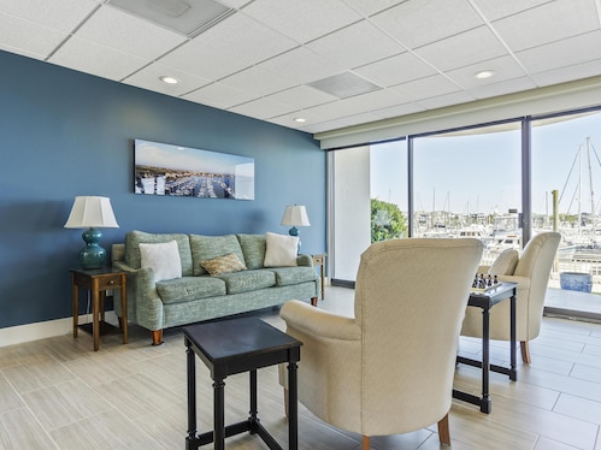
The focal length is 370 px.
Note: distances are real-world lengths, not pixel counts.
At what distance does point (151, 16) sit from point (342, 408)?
2.85 meters

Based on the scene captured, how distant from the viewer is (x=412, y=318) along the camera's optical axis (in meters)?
1.50

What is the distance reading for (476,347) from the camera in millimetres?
3135

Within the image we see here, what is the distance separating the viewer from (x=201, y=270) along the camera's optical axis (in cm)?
439

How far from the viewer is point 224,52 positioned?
3.30 meters

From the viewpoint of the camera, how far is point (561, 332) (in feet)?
11.5

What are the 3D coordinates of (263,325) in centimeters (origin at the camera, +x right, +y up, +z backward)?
(-18, -49, -185)

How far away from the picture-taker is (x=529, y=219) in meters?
4.33

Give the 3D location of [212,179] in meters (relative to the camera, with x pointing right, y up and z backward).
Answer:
(-1.13, 0.59, -4.96)

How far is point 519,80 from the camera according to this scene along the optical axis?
3731 mm

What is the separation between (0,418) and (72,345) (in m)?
1.31

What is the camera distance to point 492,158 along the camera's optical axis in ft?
15.5

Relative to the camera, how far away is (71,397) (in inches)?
97.0

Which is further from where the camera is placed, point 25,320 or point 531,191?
point 531,191

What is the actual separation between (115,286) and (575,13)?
4.25m

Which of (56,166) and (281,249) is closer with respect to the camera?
(56,166)

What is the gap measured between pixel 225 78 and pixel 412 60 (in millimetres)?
1888

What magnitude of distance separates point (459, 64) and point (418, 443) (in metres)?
3.16

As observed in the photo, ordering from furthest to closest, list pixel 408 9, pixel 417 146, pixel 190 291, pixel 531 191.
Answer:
pixel 417 146
pixel 531 191
pixel 190 291
pixel 408 9

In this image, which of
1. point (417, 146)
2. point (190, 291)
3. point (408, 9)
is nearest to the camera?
point (408, 9)

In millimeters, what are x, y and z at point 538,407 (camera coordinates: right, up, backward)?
(1414, -1082, -2095)

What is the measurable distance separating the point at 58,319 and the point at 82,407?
1.82 m

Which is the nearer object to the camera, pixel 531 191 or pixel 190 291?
pixel 190 291
